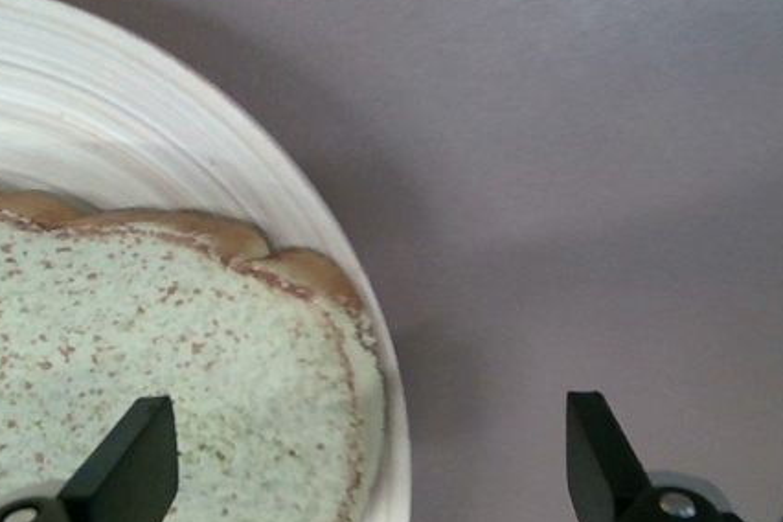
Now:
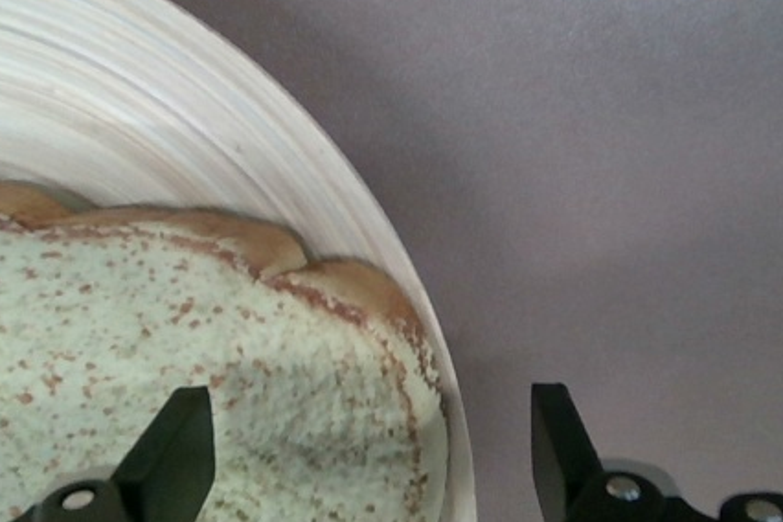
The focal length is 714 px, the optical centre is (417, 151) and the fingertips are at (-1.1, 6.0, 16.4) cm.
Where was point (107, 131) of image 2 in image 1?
[107, 149]
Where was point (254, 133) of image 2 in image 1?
[224, 149]
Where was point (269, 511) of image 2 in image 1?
[241, 451]
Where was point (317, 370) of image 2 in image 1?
[275, 337]
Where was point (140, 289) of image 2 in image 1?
[135, 276]
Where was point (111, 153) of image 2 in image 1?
[110, 166]
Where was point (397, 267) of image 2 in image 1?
[341, 255]
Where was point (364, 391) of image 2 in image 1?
[312, 353]
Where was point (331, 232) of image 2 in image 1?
[288, 228]
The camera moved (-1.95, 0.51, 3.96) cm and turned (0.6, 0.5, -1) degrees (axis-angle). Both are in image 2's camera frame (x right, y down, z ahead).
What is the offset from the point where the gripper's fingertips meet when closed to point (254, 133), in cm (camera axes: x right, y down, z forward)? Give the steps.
Same point in image 1: (224, 149)
Lens distortion: small
Corrected for the turn = (224, 149) rotated by (-0.6, -0.5, 1) degrees = (217, 153)
Parallax in x = 217 - 254 = -37 px
Pixels from centre = 217 - 417 = -200 px
Depth = (focal length * move right - pixels from centre * move ahead) / parallax = (714 * (-1.95) - (-200) * 3.96) / (-37) = (-1392.3 - (-792)) / (-37) = -600.3 / (-37) = 16.2 cm
Right of the camera = (x - centre x) * depth / focal length = (254 - 417) * 16.2 / 714 = -3.7 cm
Down from the camera = (y - centre y) * depth / focal length = (133 - 151) * 16.2 / 714 = -0.4 cm
From the fingertips = (right, down, depth) - fingertips = (-3.7, -0.4, 16.2) - (-1.1, 6.0, 16.4) = (-2.6, -6.4, -0.2) cm
Would the fingertips close on that exact spot? no
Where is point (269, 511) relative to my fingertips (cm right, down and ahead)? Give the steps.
Same point in image 1: (241, 451)
Lens distortion: small
Corrected for the turn = (241, 451) rotated by (-0.6, -0.5, 1) degrees = (228, 457)
Parallax in y = 457 - 511 = -54 px
Pixels from centre = 457 - 151 = 306 px
Depth = (focal length * move down - pixels from centre * move ahead) / parallax = (714 * 0.51 - 306 * 3.96) / (-54) = (364.14 - 1211.76) / (-54) = -847.62 / (-54) = 15.7 cm
Right of the camera = (x - centre x) * depth / focal length = (269 - 417) * 15.7 / 714 = -3.3 cm
Down from the camera = (y - centre y) * depth / focal length = (511 - 151) * 15.7 / 714 = 7.9 cm
From the fingertips = (right, down, depth) - fingertips = (-3.3, 7.9, 15.7) - (-1.1, 6.0, 16.4) = (-2.2, 1.9, -0.7) cm
Would the fingertips close on that exact spot? no
